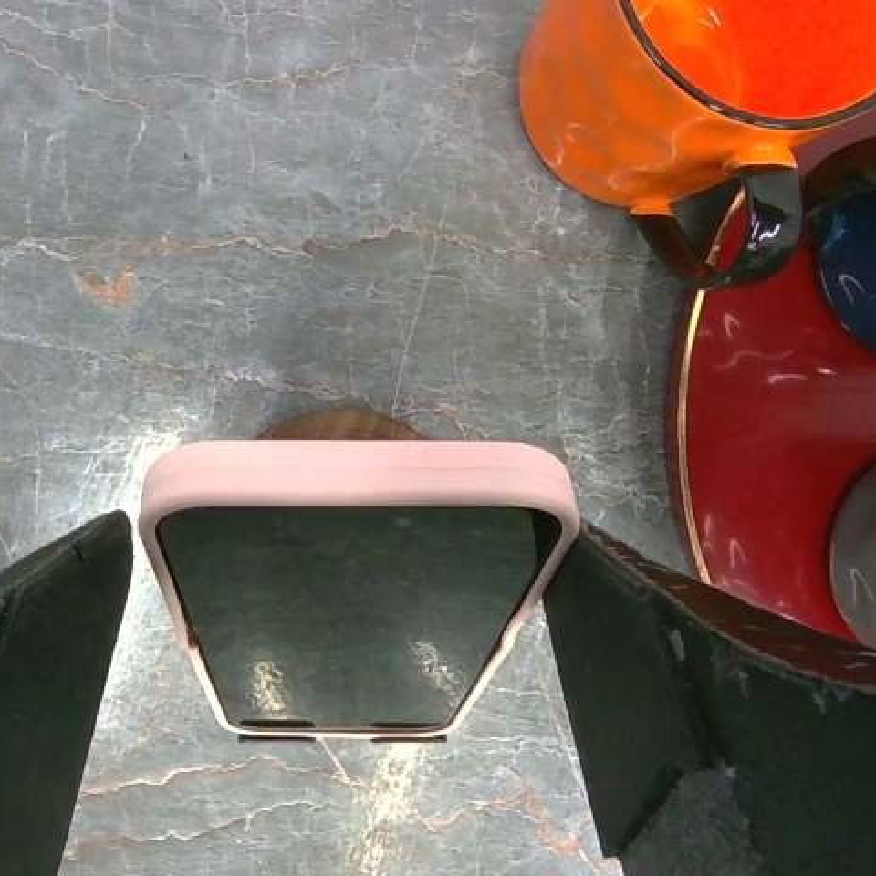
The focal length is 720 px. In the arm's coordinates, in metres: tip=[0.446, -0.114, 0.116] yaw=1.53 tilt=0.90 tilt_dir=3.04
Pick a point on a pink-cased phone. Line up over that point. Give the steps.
Pink-cased phone: at (260, 475)
Spot straight below the gripper: (332, 530)
Error right in the picture ≈ -0.014 m
Error up in the picture ≈ 0.012 m
Picture right, in the arm's axes = (cos(yaw), sin(yaw)) = (cos(1.53), sin(1.53)) = (0.041, 0.999)
Picture up, in the arm's axes = (-sin(yaw), cos(yaw)) = (-0.999, 0.041)
Move = error right × picture right + error up × picture up = -0.014 × (0.041, 0.999) + 0.012 × (-0.999, 0.041) = (-0.013, -0.013) m
New position = tip + move = (0.446, -0.114) + (-0.013, -0.013) = (0.433, -0.127) m
Distance to move = √((-0.013)² + (-0.013)²) = 0.018 m
Lined up already (within 0.02 m)? 0.018 < 0.02, so yes
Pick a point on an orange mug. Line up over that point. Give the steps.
Orange mug: at (652, 99)
Spot straight below the gripper: (332, 530)
Error right in the picture ≈ 0.083 m
Error up in the picture ≈ 0.104 m
Picture right, in the arm's axes = (cos(yaw), sin(yaw)) = (cos(1.53), sin(1.53)) = (0.041, 0.999)
Picture up, in the arm's axes = (-sin(yaw), cos(yaw)) = (-0.999, 0.041)
Move = error right × picture right + error up × picture up = 0.083 × (0.041, 0.999) + 0.104 × (-0.999, 0.041) = (-0.100, 0.087) m
New position = tip + move = (0.446, -0.114) + (-0.100, 0.087) = (0.346, -0.027) m
Distance to move = √((-0.100)² + 0.087²) = 0.133 m
Lined up already (within 0.02 m)? 0.133 ≥ 0.02, so no
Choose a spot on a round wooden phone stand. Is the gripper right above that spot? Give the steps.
Round wooden phone stand: at (340, 424)
Spot straight below the gripper: (332, 530)
Error right in the picture ≈ 0.008 m
Error up in the picture ≈ 0.025 m
Picture right, in the arm's axes = (cos(yaw), sin(yaw)) = (cos(1.53), sin(1.53)) = (0.041, 0.999)
Picture up, in the arm's axes = (-sin(yaw), cos(yaw)) = (-0.999, 0.041)
Move = error right × picture right + error up × picture up = 0.008 × (0.041, 0.999) + 0.025 × (-0.999, 0.041) = (-0.025, 0.009) m
New position = tip + move = (0.446, -0.114) + (-0.025, 0.009) = (0.421, -0.105) m
Distance to move = √((-0.025)² + 0.009²) = 0.027 m
Lined up (within 0.02 m)? 0.027 ≥ 0.02, so no
